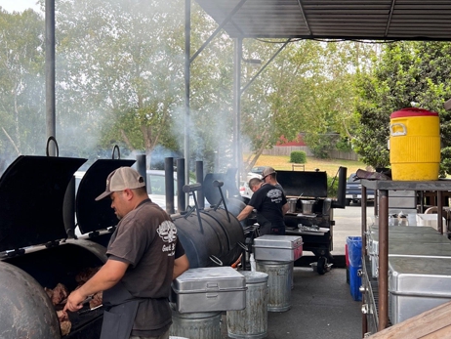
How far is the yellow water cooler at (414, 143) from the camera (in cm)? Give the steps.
Edges: (414, 107), (414, 180)
Physical size ≈ 35.7 cm
Size in pixels = 180 - 107 = 73 px
Focal length ≈ 590 px
Depth = focal length · physical size / size in pixels = 590 · 35.7 / 73 = 288.5 cm
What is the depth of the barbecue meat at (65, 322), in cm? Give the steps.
Edges: (61, 309), (67, 335)
Physical size ≈ 17.8 cm
Size in pixels = √((67 - 61)² + (335 - 309)²) = 27 px
Depth = focal length · physical size / size in pixels = 590 · 17.8 / 27 = 389.0 cm
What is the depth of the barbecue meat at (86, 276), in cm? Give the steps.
Edges: (77, 285), (100, 266)
Physical size ≈ 25.0 cm
Size in pixels = √((100 - 77)² + (285 - 266)²) = 30 px
Depth = focal length · physical size / size in pixels = 590 · 25.0 / 30 = 491.7 cm
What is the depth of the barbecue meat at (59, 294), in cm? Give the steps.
Edges: (58, 283), (58, 306)
Physical size ≈ 17.6 cm
Size in pixels = 306 - 283 = 23 px
Depth = focal length · physical size / size in pixels = 590 · 17.6 / 23 = 451.5 cm
